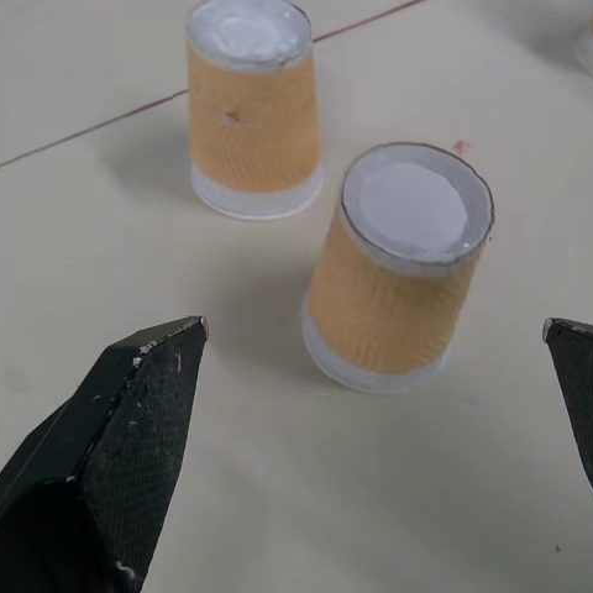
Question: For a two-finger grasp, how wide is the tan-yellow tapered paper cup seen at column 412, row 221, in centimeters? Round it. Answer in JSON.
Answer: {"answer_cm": 6}

